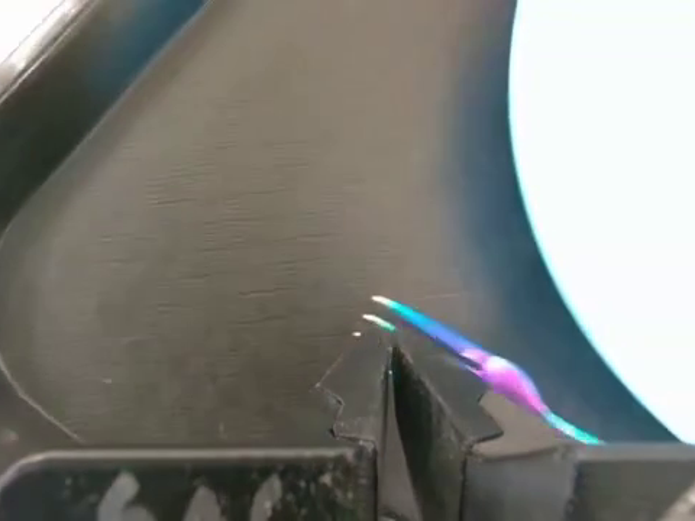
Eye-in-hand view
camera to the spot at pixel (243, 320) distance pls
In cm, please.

14.4 cm

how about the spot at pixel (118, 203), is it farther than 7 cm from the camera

yes

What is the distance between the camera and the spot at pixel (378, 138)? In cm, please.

15.4 cm

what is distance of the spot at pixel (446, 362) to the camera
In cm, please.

8.5 cm

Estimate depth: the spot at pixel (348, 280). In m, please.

0.148 m

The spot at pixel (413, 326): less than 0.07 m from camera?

no

